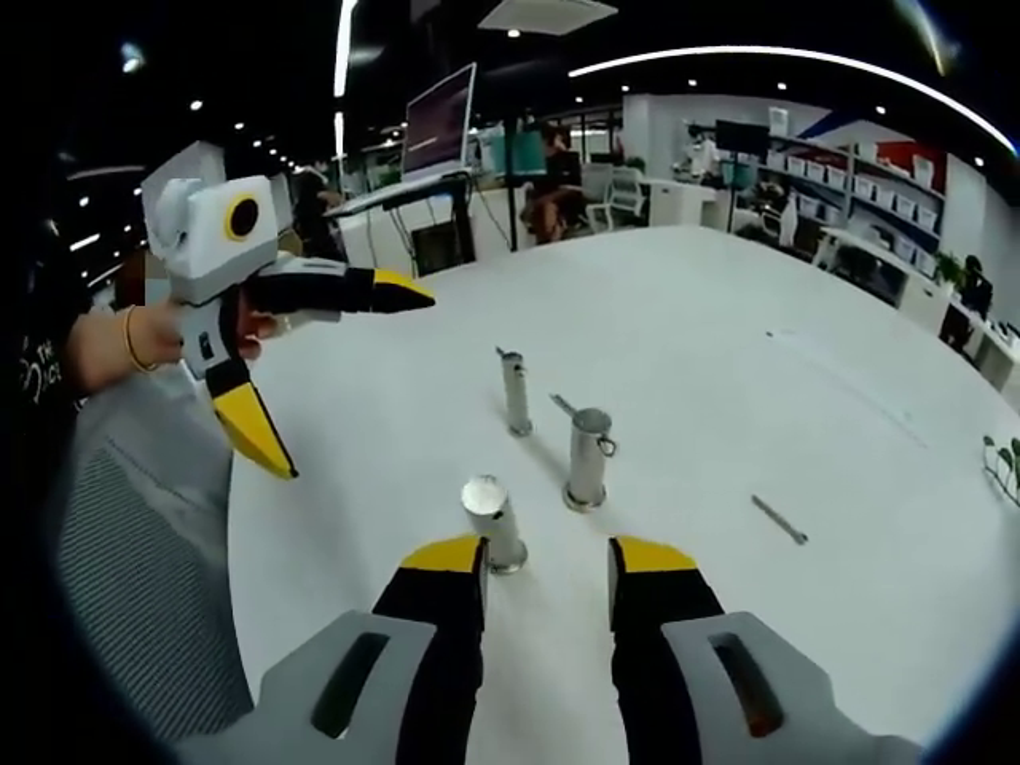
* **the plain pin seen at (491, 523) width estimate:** 0.7 inches.
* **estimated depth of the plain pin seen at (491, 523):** 5.1 inches.
